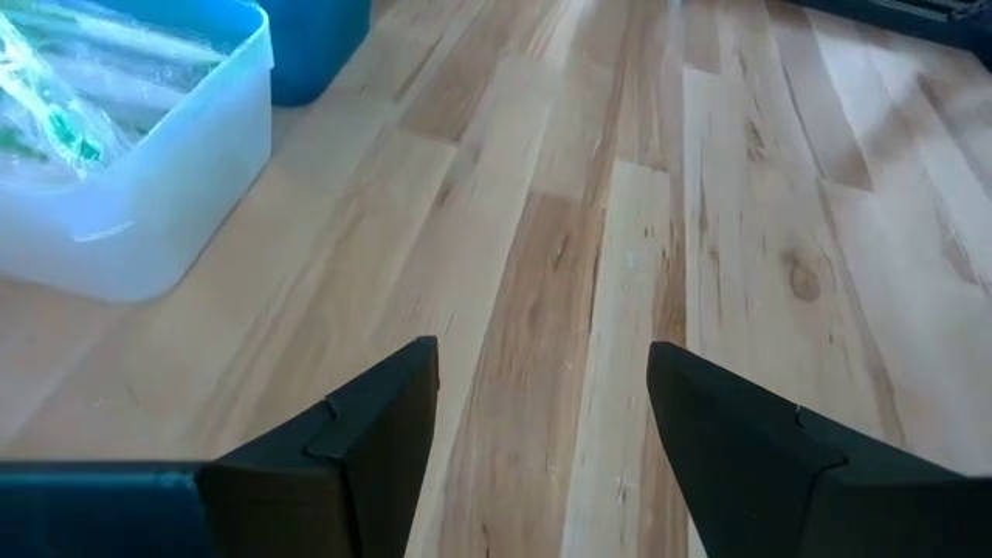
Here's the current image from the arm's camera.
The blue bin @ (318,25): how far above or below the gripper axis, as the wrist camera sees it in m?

Up 0.092 meters

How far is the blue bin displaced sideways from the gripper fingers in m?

Left 0.101 meters

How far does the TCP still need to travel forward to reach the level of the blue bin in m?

About 0.181 meters

